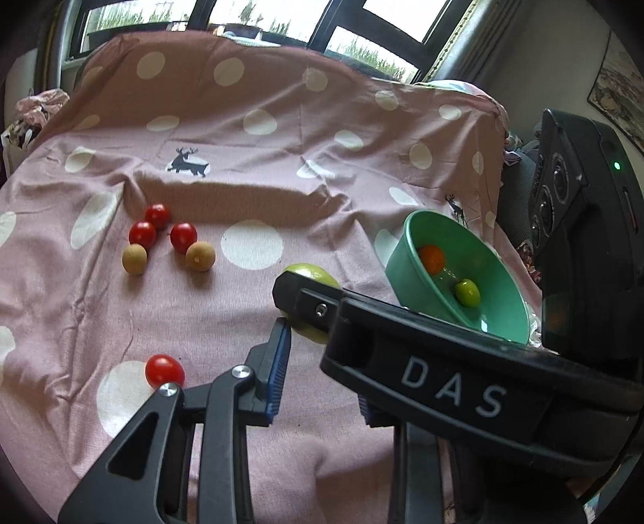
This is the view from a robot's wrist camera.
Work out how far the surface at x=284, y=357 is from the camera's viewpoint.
Estimated at 9.7 cm.
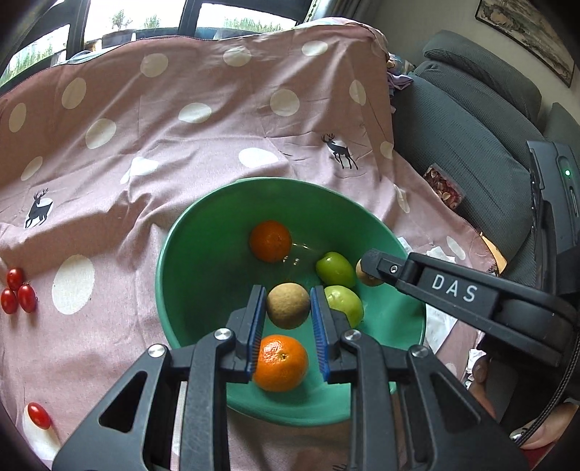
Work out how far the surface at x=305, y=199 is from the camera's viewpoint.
Estimated at 21.9 cm.
